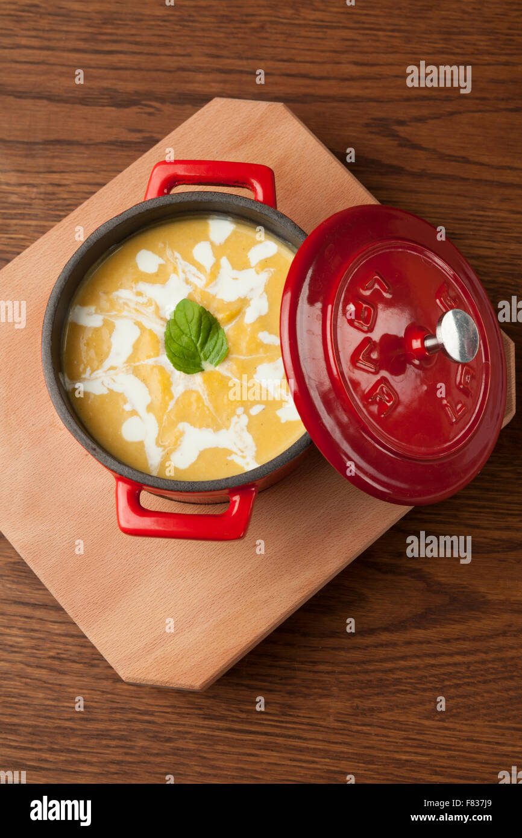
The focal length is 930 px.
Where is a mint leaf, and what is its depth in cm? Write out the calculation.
Pixel: (194, 339)
Edges: (184, 300), (202, 371)
Size in the image = √((202 - 184)² + (371 - 300)²) = 73 px
Actual size ≈ 3.1 cm
Depth = focal length × actual size / size in the image = 930 × 3.1 / 73 = 39.5 cm
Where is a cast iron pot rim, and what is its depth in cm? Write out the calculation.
Pixel: (55, 373)
Edges: (150, 199), (160, 489)
Size in the image = √((160 - 150)² + (489 - 199)²) = 290 px
Actual size ≈ 11.5 cm
Depth = focal length × actual size / size in the image = 930 × 11.5 / 290 = 36.9 cm
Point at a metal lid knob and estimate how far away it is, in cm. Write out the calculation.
Pixel: (455, 337)
Edges: (440, 318), (472, 360)
Size in the image = √((472 - 440)² + (360 - 318)²) = 53 px
Actual size ≈ 1.9 cm
Depth = focal length × actual size / size in the image = 930 × 1.9 / 53 = 33.3 cm
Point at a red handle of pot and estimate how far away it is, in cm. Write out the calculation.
Pixel: (182, 520)
Edges: (116, 510), (248, 519)
Size in the image = √((248 - 116)² + (519 - 510)²) = 132 px
Actual size ≈ 5.3 cm
Depth = focal length × actual size / size in the image = 930 × 5.3 / 132 = 37.3 cm
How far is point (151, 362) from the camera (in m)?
0.40
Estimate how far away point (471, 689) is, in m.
0.45
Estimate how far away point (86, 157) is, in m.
0.47
